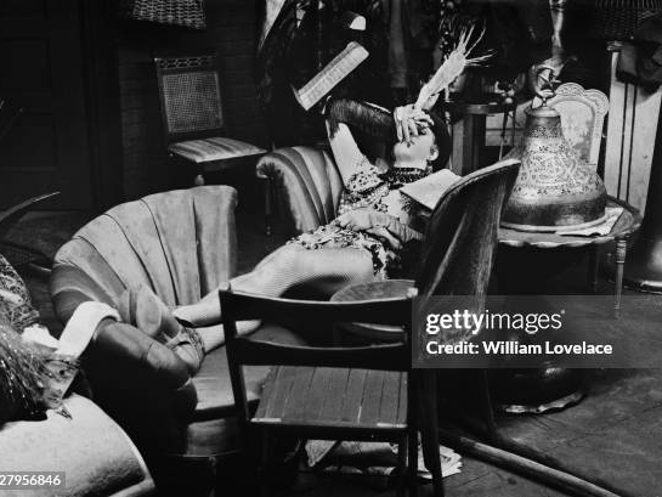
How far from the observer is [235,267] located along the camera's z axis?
3625mm

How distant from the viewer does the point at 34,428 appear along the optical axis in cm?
246

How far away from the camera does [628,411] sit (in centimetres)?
366

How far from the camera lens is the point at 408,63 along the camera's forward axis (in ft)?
15.3

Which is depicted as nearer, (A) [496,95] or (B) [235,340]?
(B) [235,340]

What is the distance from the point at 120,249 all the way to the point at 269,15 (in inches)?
81.8

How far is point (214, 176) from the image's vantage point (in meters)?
6.05

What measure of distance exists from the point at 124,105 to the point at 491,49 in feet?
7.82

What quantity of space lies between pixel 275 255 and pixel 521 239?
0.90 m

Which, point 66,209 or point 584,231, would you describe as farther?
point 66,209

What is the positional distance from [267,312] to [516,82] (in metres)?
3.20

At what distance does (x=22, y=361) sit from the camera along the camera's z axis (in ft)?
8.11

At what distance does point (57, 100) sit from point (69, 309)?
337 cm

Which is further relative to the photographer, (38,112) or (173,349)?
(38,112)

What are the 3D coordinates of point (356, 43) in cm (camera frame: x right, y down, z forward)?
(12, -100, 469)

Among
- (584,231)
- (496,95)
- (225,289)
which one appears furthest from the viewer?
(496,95)

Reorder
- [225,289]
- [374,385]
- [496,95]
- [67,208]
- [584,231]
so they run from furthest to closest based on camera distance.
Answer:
[67,208] → [496,95] → [584,231] → [374,385] → [225,289]

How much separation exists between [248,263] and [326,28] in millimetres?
1369

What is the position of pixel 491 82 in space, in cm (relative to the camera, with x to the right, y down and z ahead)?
(84, -88, 505)

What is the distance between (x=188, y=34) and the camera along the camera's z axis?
20.0 ft

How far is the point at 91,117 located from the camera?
19.2ft

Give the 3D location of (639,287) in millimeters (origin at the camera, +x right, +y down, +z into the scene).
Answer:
(1576, 199, 4888)

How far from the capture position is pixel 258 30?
507cm
